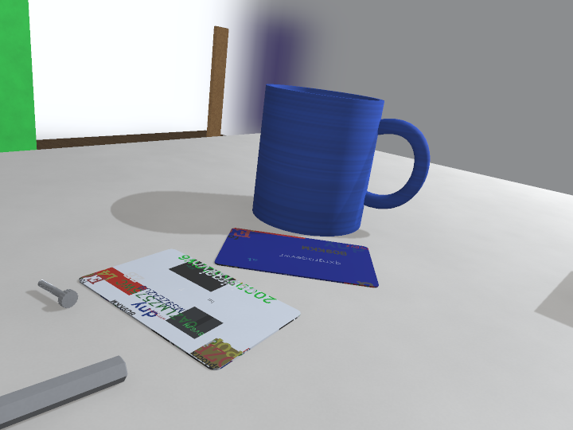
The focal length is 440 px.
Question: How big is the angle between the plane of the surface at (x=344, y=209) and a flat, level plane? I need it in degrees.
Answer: 90 deg

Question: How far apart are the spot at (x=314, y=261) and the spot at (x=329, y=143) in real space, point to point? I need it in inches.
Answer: 2.8in

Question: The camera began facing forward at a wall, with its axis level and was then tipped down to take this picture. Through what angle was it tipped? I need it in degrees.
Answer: 19 deg

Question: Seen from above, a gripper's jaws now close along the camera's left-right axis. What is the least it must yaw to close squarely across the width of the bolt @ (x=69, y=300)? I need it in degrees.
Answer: 61 deg

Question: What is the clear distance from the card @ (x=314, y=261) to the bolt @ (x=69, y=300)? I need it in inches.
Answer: 2.7in

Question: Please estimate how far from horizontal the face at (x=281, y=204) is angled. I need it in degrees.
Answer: 90 deg

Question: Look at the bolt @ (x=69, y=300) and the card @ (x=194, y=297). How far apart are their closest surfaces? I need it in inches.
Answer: 0.4in

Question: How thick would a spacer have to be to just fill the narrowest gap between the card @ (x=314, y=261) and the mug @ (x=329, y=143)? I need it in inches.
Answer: 0.3in

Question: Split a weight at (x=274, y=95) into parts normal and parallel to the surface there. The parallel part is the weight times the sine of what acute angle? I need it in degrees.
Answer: 90 deg

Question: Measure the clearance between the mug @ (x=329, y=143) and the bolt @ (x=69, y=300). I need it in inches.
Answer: 5.4in

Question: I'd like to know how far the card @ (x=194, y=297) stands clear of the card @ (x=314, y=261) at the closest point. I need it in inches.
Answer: 0.2in

